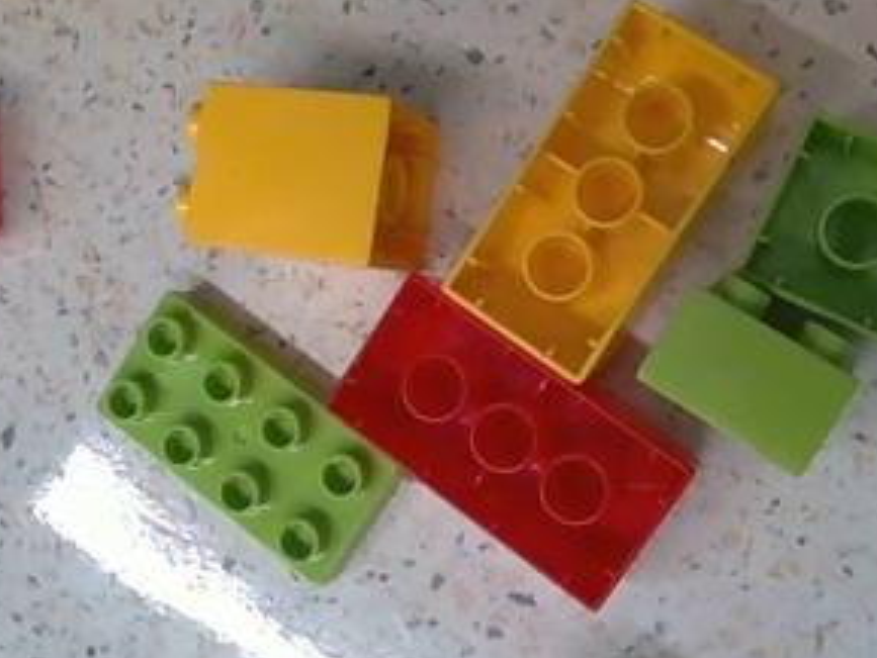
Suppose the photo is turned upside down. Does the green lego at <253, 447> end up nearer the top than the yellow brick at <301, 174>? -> yes
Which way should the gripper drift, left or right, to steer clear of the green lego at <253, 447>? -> right
